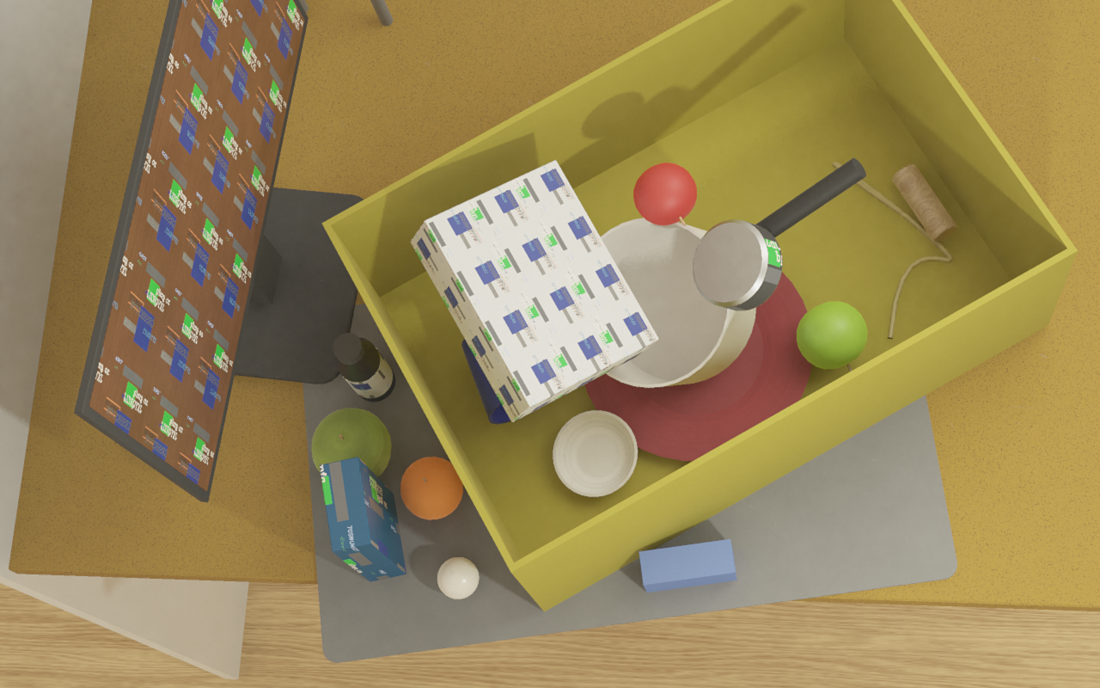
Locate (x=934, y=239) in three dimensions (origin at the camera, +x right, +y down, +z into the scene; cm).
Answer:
(40.3, -10.9, 191.1)

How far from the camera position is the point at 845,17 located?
1.97 meters

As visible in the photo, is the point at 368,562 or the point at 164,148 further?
the point at 368,562

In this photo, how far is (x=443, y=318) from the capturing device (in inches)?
77.96

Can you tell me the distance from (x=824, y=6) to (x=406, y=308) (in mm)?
552

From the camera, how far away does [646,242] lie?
6.297 ft

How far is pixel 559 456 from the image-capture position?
1.90 meters

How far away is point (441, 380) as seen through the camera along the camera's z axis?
6.427 ft

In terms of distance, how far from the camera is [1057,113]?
1.96 m

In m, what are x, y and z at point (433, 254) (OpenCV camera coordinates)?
(-0.112, -0.087, 1.760)

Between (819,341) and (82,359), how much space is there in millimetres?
816

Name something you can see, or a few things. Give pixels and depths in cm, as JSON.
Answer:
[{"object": "bowl", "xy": [595, 453], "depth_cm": 190.2}]

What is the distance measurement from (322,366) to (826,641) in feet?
3.37

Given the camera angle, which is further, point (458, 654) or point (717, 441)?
point (458, 654)

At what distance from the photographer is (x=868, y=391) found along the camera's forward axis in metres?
1.75

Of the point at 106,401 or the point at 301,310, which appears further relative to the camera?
the point at 301,310

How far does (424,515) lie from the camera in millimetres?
1879

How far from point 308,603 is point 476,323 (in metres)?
1.15
